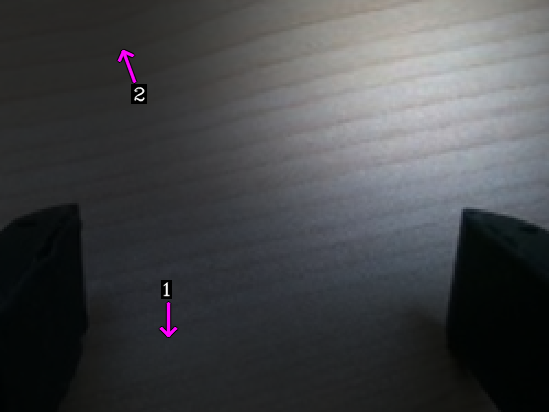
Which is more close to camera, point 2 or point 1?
point 1
